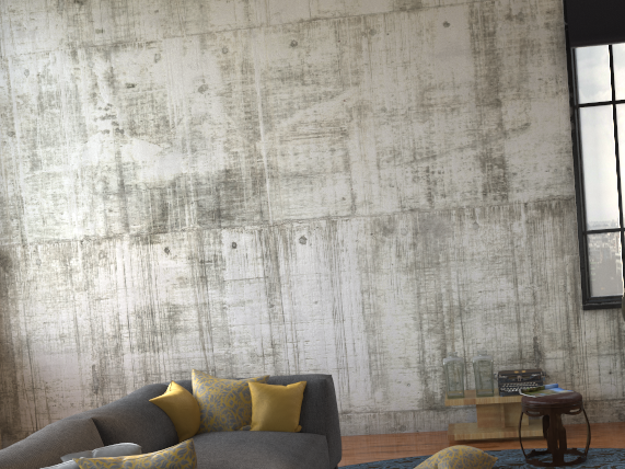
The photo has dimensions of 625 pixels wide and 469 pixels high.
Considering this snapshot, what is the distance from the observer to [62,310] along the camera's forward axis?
8.61 m

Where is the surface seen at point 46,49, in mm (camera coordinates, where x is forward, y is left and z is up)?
(8646, 2321, 1602)

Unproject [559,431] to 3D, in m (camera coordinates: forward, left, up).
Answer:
(6.43, -1.67, -1.32)

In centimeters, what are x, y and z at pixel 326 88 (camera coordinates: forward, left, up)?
(825, -12, 122)

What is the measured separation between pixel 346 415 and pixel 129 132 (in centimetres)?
308

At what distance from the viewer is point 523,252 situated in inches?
314

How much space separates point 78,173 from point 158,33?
1.40m

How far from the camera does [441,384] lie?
26.5 ft

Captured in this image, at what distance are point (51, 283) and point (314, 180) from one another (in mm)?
2521

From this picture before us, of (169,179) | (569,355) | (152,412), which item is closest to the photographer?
(152,412)

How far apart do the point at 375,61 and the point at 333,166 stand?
93 centimetres

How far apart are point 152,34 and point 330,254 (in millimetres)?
2431

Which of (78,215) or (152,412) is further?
(78,215)

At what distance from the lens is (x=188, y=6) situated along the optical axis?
8.44 meters

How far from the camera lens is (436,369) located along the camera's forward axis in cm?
809

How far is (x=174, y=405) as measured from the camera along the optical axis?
18.2ft

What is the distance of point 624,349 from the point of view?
25.7 ft

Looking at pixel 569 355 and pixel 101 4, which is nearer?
pixel 569 355

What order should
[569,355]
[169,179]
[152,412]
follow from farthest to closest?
[169,179] > [569,355] > [152,412]

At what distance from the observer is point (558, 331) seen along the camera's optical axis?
7.93 m

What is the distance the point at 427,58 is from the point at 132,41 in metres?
2.54

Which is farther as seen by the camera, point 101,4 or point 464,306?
point 101,4

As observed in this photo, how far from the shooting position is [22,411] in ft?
28.4
